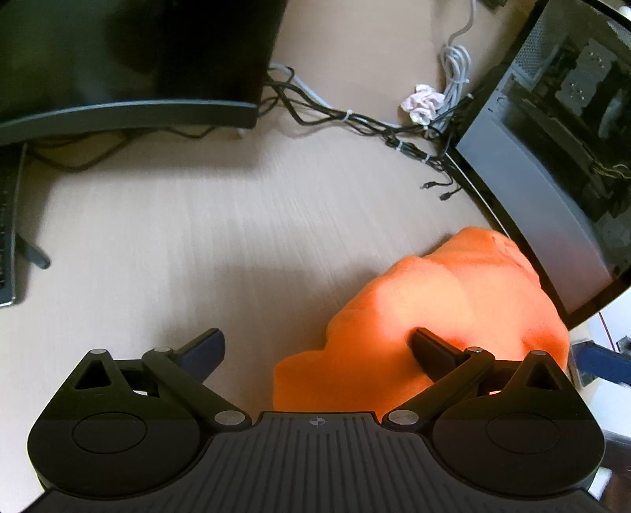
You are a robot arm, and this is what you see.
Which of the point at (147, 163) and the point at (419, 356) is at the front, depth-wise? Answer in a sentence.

The point at (419, 356) is closer.

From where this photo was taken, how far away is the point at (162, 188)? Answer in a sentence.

It's 0.221 metres away.

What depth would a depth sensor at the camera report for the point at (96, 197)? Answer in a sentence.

That's 0.189 metres.

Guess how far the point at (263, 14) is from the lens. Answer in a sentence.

The camera is 0.117 metres from the point at (263, 14).

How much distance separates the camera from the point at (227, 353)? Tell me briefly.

Around 0.168 metres.

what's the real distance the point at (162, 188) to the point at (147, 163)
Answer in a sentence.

They're about 0.042 metres apart.

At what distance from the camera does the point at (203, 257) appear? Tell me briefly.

Somewhere near 0.201 metres.

